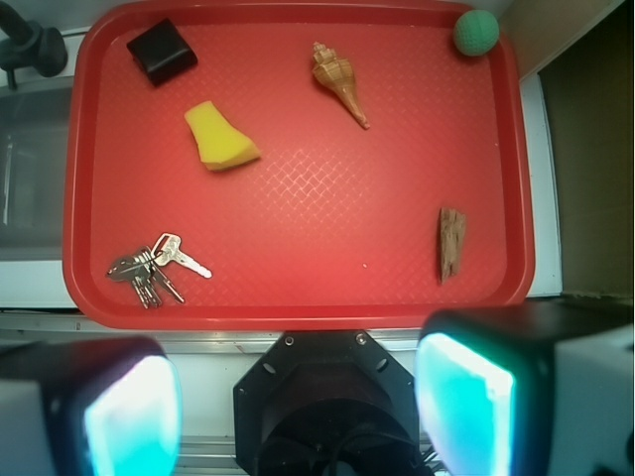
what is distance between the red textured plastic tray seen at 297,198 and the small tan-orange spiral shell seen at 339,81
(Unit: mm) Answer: 115 millimetres
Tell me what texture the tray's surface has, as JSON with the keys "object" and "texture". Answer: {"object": "tray", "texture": "raised crisscross pattern"}
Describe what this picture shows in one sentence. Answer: A red tray seen from above holds a black block, a yellow chunk, a spiral shell, a green ball, a bunch of keys and a brown piece that looks like wood, with a gripper at the bottom edge of the view.
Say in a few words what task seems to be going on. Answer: Picking small objects from a tray
